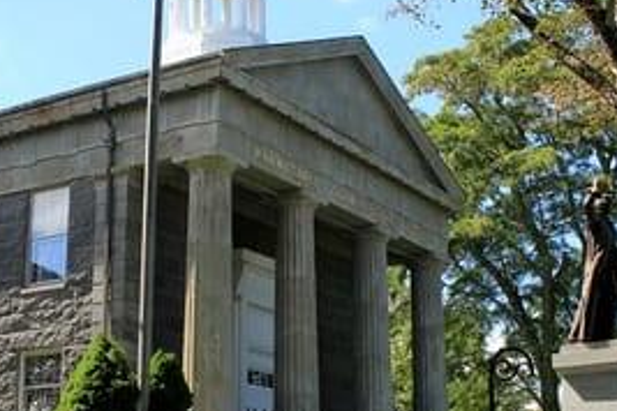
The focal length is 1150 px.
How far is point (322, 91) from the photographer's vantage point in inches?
1124

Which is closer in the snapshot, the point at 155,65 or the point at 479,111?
the point at 155,65

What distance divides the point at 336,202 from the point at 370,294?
2.97 meters

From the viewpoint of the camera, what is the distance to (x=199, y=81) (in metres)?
24.2

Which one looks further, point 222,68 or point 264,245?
point 264,245

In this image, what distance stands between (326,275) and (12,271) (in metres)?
9.96

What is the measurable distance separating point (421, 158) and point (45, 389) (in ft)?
43.4

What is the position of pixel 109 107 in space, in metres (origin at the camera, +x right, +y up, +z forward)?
(-4.41, 2.18, 25.34)

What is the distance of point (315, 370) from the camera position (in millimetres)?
25476

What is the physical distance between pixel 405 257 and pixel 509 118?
10.1 meters

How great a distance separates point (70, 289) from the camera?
25.3m

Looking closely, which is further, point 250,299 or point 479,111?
point 479,111

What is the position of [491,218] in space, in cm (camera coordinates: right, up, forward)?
(635, -44, 4001)

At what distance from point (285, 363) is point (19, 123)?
333 inches

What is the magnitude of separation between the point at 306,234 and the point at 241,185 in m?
2.48

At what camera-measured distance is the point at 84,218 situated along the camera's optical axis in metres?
25.5

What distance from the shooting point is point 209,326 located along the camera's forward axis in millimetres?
23200

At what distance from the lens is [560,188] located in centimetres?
4002

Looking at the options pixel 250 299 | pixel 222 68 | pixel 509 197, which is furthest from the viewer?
pixel 509 197

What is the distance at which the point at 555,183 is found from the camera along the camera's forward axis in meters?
39.9

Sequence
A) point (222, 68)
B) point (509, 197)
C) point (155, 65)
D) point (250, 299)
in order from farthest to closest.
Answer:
point (509, 197) → point (250, 299) → point (222, 68) → point (155, 65)

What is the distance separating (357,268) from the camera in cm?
3008

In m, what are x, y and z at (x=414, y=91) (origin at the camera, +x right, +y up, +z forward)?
(3.88, 4.19, 42.02)
